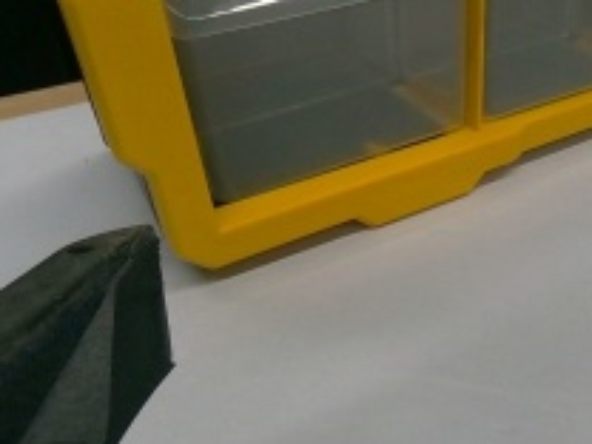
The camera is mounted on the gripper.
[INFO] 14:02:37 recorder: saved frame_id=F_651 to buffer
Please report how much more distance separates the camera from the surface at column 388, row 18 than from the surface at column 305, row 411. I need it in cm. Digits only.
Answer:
4.1
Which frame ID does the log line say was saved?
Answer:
F_651
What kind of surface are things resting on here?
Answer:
A plain white surface
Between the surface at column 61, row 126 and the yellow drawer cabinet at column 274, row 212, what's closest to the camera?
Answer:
yellow drawer cabinet at column 274, row 212
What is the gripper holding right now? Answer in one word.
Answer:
Nothing
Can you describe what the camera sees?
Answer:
A yellow frame with clear plastic compartments stands on a white surface, and only part of it is in view. A dark, angular gripper finger reaches in from the lower left. The top left corner is dark, with a tan edge below it.
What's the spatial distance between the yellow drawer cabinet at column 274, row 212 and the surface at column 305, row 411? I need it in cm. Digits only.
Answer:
7.9
